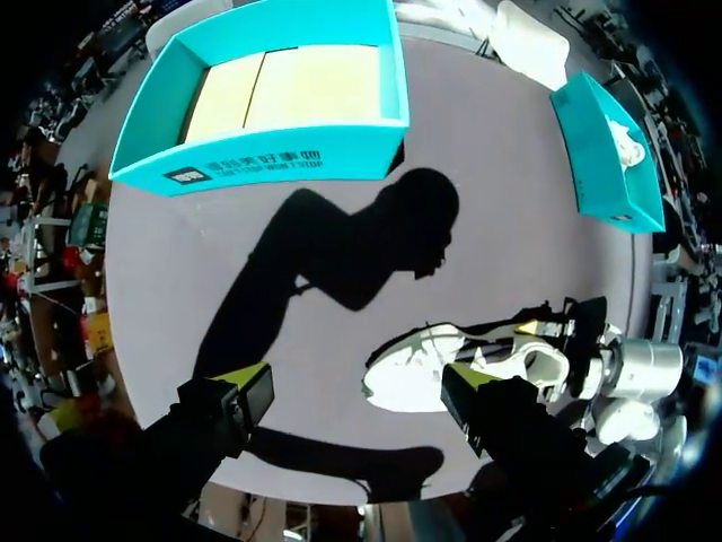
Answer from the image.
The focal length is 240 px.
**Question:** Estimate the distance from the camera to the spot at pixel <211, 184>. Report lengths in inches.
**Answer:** 10.8

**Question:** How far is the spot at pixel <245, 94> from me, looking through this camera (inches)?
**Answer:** 11.1

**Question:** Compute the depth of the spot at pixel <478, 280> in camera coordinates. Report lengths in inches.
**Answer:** 12.6

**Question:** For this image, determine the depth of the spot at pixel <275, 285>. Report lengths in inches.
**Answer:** 12.3

